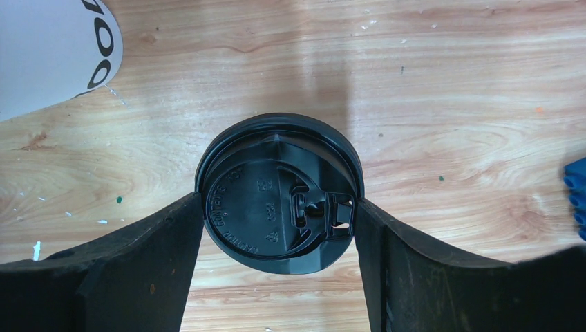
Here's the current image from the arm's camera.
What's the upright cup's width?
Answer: 78mm
